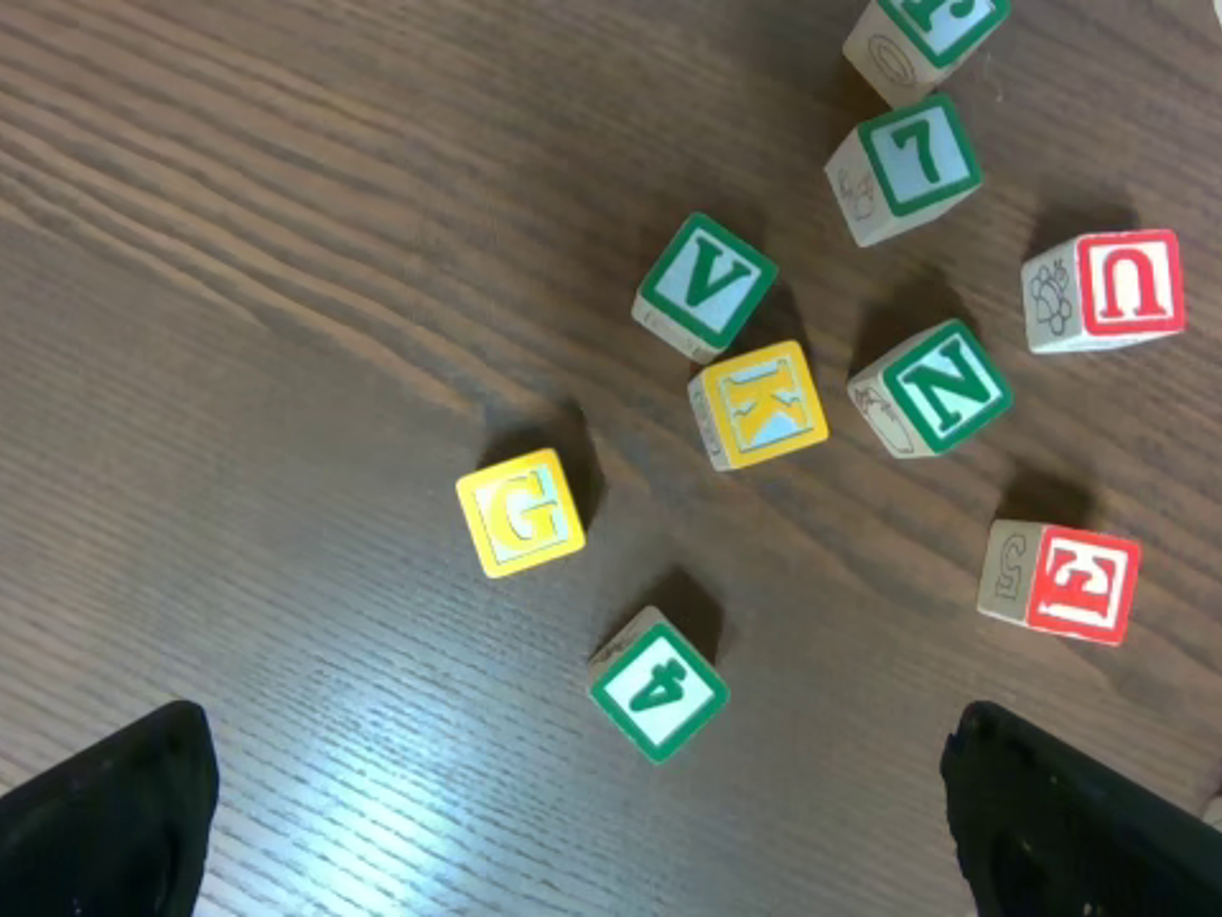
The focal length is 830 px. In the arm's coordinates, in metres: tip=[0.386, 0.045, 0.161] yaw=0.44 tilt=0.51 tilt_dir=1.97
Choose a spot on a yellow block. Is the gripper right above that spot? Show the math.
Yellow block: pixel (520, 510)
Spot straight below the gripper: (558, 596)
Error right in the picture ~ -0.011 m
Error up in the picture ~ 0.027 m
Picture right, in the arm's axes = (cos(yaw), sin(yaw)) = (cos(0.44), sin(0.44)) = (0.905, 0.426)
Picture up, in the arm's axes = (-sin(yaw), cos(yaw)) = (-0.426, 0.905)
Move = error right * picture right + error up * picture up = -0.011 * (0.905, 0.426) + 0.027 * (-0.426, 0.905) = (-0.021, 0.020) m
New position = tip + move = (0.386, 0.045) + (-0.021, 0.020) = (0.365, 0.065) m
Distance to move = sqrt((-0.021)**2 + 0.020**2) = 0.029 m
Lined up (within 0.02 m)? 0.029 >= 0.02, so no
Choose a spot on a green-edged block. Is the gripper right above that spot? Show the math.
Green-edged block: pixel (660, 691)
Spot straight below the gripper: (558, 596)
Error right in the picture ~ 0.029 m
Error up in the picture ~ -0.023 m
Picture right, in the arm's axes = (cos(yaw), sin(yaw)) = (cos(0.44), sin(0.44)) = (0.905, 0.426)
Picture up, in the arm's axes = (-sin(yaw), cos(yaw)) = (-0.426, 0.905)
Move = error right * picture right + error up * picture up = 0.029 * (0.905, 0.426) + (-0.023) * (-0.426, 0.905) = (0.036, -0.008) m
New position = tip + move = (0.386, 0.045) + (0.036, -0.008) = (0.422, 0.037) m
Distance to move = sqrt(0.036**2 + (-0.008)**2) = 0.037 m
Lined up (within 0.02 m)? 0.037 >= 0.02, so no
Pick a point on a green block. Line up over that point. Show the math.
Green block: pixel (943, 380)
Spot straight below the gripper: (558, 596)
Error right in the picture ~ 0.108 m
Error up in the picture ~ 0.066 m
Picture right, in the arm's axes = (cos(yaw), sin(yaw)) = (cos(0.44), sin(0.44)) = (0.905, 0.426)
Picture up, in the arm's axes = (-sin(yaw), cos(yaw)) = (-0.426, 0.905)
Move = error right * picture right + error up * picture up = 0.108 * (0.905, 0.426) + 0.066 * (-0.426, 0.905) = (0.070, 0.106) m
New position = tip + move = (0.386, 0.045) + (0.070, 0.106) = (0.456, 0.151) m
Distance to move = sqrt(0.070**2 + 0.106**2) = 0.127 m
Lined up before moving (within 0.02 m)? 0.127 >= 0.02, so no
